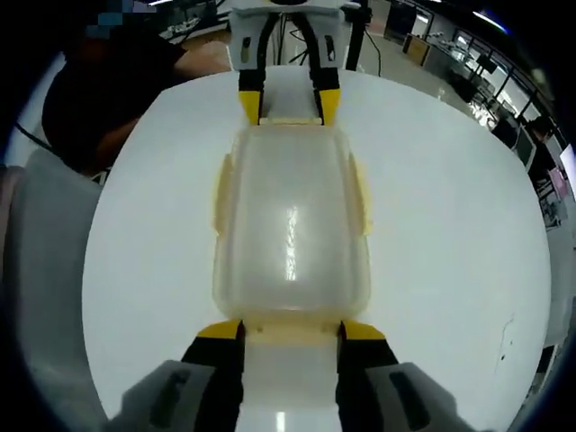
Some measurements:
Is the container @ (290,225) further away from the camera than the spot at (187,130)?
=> No
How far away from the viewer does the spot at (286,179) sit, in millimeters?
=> 141 millimeters
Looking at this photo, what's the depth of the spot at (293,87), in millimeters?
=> 213 millimeters
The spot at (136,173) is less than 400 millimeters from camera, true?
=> Yes
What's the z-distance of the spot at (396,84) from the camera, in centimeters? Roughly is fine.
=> 24 centimeters
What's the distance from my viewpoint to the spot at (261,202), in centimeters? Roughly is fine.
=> 14 centimeters
